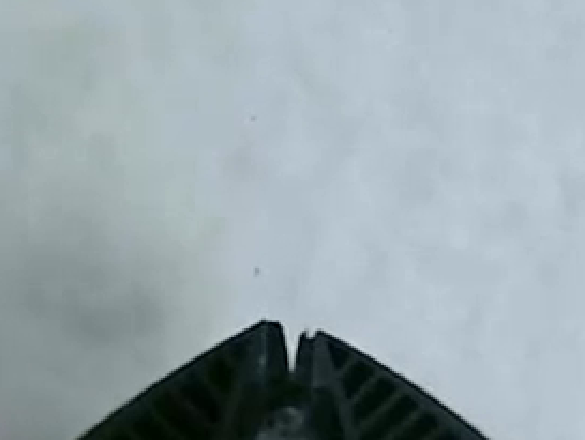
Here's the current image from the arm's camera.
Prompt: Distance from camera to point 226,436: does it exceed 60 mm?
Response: yes

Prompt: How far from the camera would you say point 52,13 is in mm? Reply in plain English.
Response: Roughly 189 mm.

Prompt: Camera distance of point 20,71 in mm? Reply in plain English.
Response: I'd estimate 184 mm.

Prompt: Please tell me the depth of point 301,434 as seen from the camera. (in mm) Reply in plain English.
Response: Roughly 124 mm.

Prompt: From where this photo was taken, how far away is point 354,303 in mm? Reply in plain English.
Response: 193 mm or so.

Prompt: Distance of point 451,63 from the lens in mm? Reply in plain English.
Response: Close to 213 mm.

